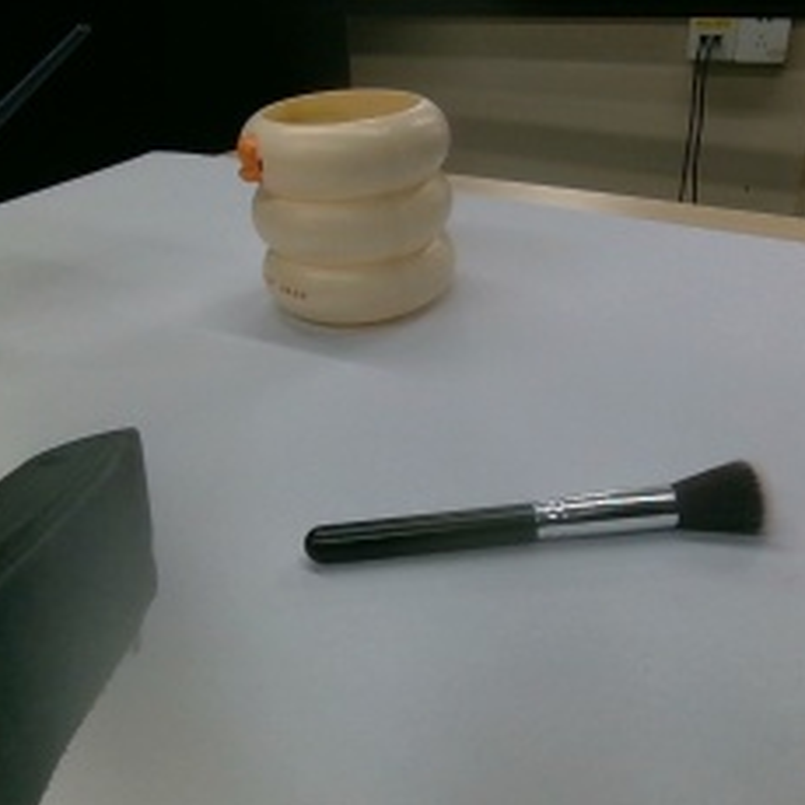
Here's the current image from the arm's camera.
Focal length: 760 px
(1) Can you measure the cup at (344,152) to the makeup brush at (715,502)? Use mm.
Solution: Approx. 213 mm
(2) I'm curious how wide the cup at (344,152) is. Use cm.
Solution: Approx. 9.5 cm
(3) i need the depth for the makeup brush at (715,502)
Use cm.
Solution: Approx. 24.2 cm
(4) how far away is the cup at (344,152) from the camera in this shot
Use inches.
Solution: Approx. 13.1 in
